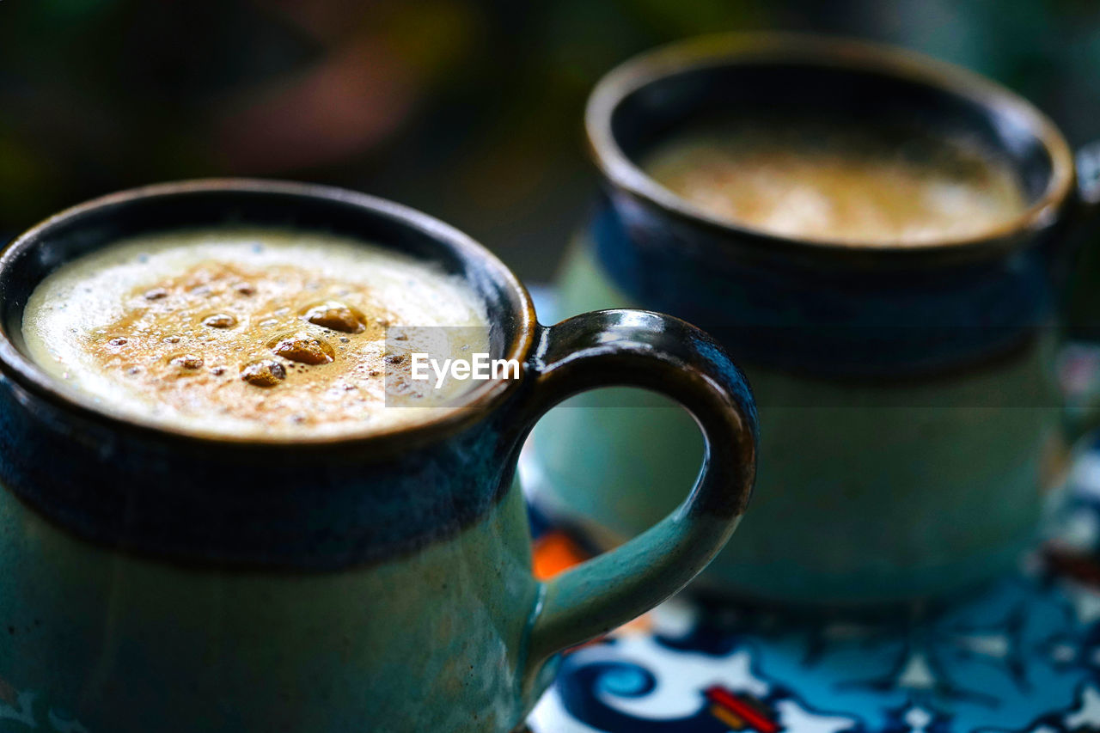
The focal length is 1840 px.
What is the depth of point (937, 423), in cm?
32.1
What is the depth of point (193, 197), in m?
0.29
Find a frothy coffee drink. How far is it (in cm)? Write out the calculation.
Position in the image: (251, 332)
Endpoints: (23, 325), (485, 338)
Span in pixels = √((485 - 23)² + (338 - 325)²) = 462 px
Actual span ≈ 6.7 cm
Depth = focal length · actual span / span in pixels = 1840 · 6.7 / 462 = 26.7 cm
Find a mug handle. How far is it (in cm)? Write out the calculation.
Position in the image: (705, 504)
Endpoints: (623, 623), (666, 316)
Span in pixels = √((666 - 623)² + (623 - 316)²) = 310 px
Actual span ≈ 4.3 cm
Depth = focal length · actual span / span in pixels = 1840 · 4.3 / 310 = 25.5 cm
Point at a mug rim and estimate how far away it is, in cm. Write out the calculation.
Position in the image: (839, 61)
Endpoints: (588, 100), (1072, 163)
Span in pixels = √((1072 - 588)² + (163 - 100)²) = 488 px
Actual span ≈ 10.0 cm
Depth = focal length · actual span / span in pixels = 1840 · 10.0 / 488 = 37.7 cm
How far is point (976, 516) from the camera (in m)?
0.33
